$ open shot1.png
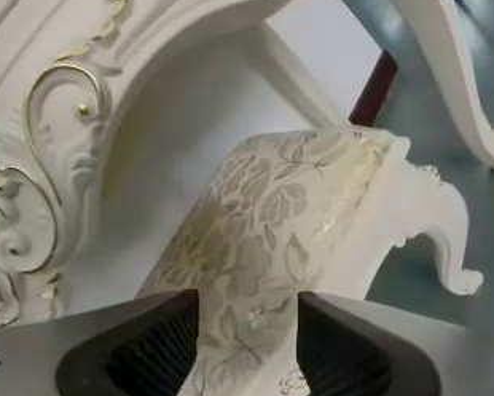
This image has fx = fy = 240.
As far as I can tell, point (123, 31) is 97 mm from the camera.
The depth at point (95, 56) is 96 mm.
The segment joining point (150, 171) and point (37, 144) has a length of 368 mm.
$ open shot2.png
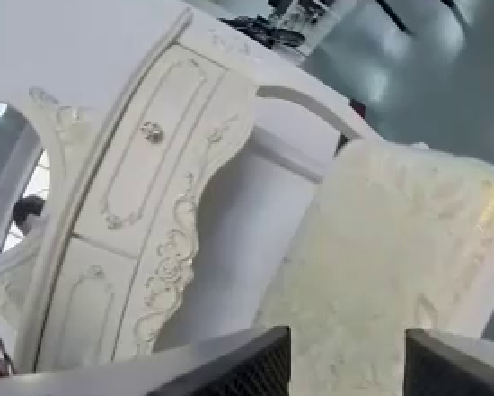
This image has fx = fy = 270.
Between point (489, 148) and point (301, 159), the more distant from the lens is point (301, 159).
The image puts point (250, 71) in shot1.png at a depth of 504 mm.
